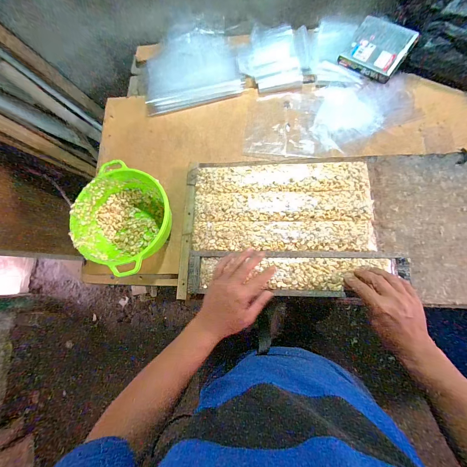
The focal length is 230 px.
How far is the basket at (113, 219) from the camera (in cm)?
52.5
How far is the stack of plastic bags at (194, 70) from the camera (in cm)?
68.1
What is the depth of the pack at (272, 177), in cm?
51.1
